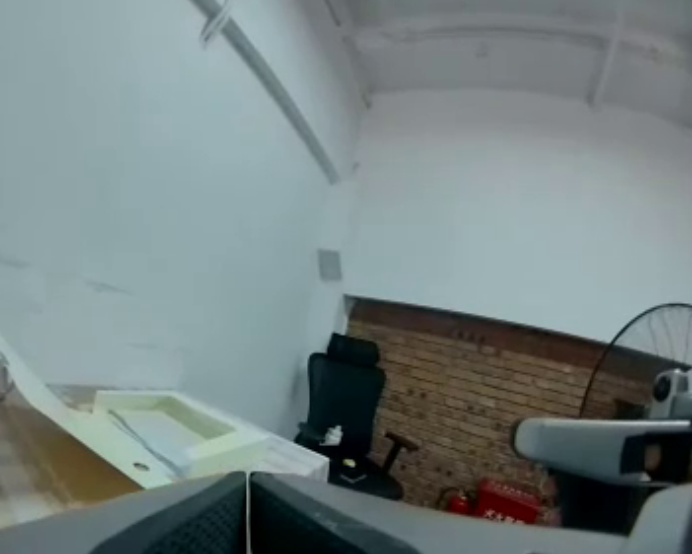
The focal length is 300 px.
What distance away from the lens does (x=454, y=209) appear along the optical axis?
6.314 feet

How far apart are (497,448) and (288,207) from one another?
1810 mm

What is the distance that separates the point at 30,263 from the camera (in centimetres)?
43.7

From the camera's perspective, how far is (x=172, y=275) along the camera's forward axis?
2.833 ft

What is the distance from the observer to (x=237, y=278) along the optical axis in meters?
1.191

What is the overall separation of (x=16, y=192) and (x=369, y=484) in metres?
1.767

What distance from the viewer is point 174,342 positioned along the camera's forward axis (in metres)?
0.881

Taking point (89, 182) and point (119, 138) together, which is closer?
point (89, 182)

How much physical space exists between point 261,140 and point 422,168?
118.3 cm

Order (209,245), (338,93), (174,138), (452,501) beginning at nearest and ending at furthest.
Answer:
1. (174,138)
2. (209,245)
3. (452,501)
4. (338,93)

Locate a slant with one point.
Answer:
(75, 420)

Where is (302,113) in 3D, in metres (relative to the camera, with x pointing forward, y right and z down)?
(1.487, -0.179, -0.848)

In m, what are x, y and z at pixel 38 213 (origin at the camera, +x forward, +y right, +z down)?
(0.453, -0.683, -0.190)

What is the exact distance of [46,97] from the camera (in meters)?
0.438

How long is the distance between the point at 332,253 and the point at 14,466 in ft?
5.854

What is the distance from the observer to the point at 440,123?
7.064ft

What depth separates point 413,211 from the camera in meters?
1.992

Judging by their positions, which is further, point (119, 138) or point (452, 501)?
point (452, 501)
